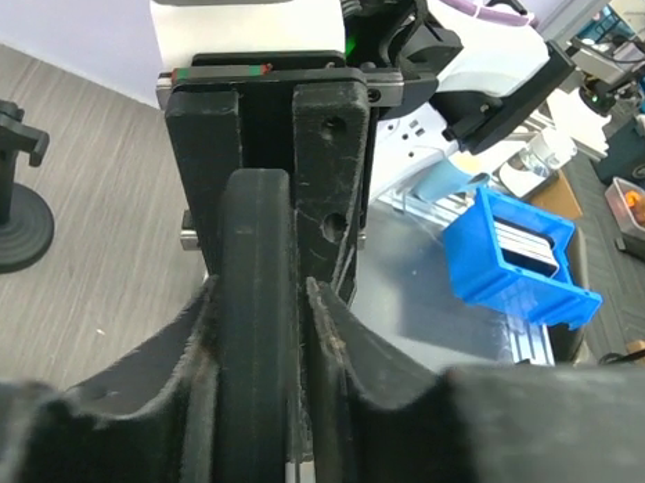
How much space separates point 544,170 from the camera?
92.9 cm

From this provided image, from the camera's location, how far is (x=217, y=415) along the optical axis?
0.09 m

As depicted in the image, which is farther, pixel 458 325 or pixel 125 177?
pixel 458 325

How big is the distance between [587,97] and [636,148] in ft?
6.78

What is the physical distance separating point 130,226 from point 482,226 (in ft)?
1.67

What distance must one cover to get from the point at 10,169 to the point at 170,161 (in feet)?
0.88

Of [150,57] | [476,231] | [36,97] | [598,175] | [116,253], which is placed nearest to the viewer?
[116,253]

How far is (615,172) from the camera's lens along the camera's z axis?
3159 mm

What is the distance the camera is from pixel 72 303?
56.4 cm

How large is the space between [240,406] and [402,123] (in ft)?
1.51

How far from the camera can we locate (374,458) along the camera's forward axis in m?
0.05

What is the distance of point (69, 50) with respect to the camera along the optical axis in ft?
2.37

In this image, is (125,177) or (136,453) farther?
(125,177)

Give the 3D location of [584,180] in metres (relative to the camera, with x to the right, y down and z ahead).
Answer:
(1.418, -0.333, 3.034)

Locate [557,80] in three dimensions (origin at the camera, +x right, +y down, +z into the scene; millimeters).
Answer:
(197, -136, 466)

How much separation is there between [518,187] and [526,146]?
0.08 m

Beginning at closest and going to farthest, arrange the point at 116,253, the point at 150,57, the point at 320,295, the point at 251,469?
the point at 251,469 → the point at 320,295 → the point at 116,253 → the point at 150,57

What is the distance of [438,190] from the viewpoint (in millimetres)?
938

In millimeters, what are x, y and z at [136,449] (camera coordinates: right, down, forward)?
(-17, 19, 48)

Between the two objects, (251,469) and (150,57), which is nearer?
(251,469)

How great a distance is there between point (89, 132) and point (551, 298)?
0.72 meters

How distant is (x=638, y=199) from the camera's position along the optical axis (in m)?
3.02

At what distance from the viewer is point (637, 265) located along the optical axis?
9.240 feet
